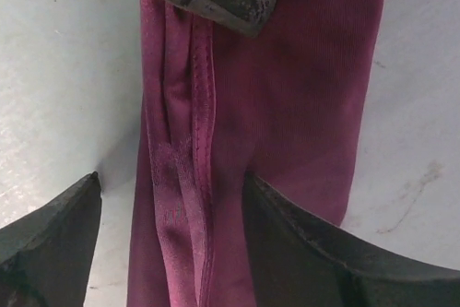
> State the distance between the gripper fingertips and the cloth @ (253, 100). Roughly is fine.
0.04 m.
